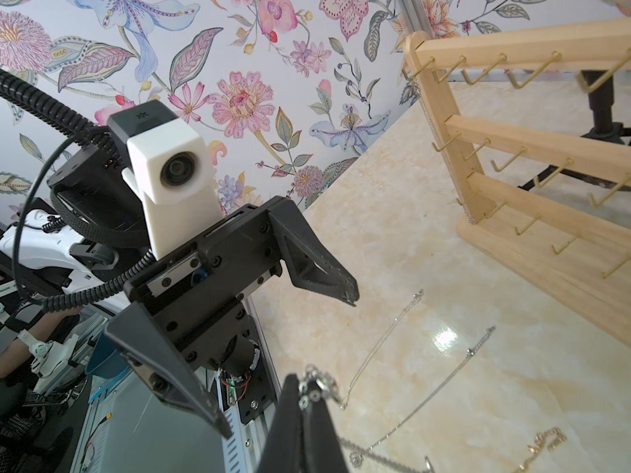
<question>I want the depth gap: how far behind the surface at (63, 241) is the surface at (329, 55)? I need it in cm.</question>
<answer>approx. 42.4 centimetres</answer>
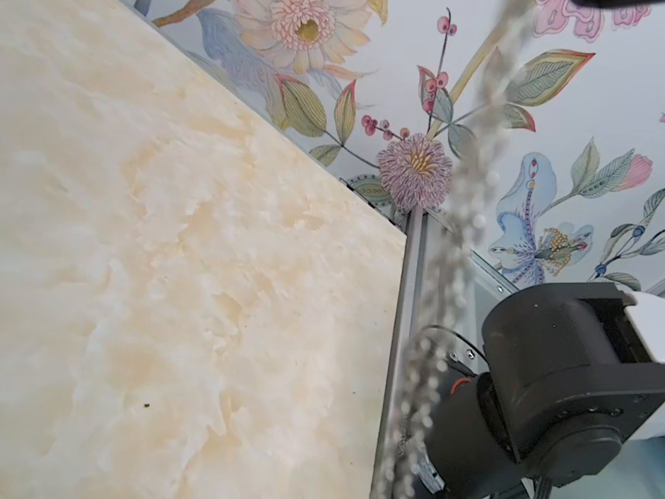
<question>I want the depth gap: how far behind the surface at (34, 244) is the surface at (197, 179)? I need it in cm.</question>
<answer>approx. 11.0 centimetres</answer>
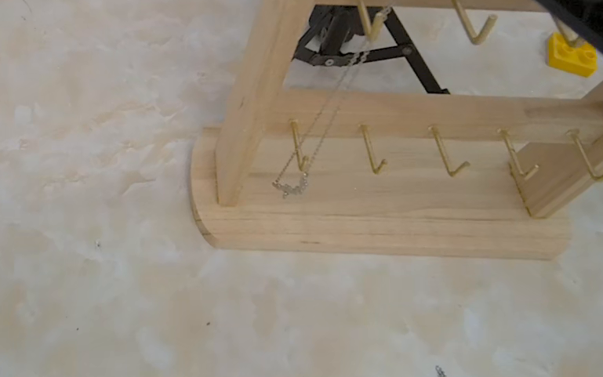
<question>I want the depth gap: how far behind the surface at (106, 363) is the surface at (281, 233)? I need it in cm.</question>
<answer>approx. 6.1 centimetres</answer>
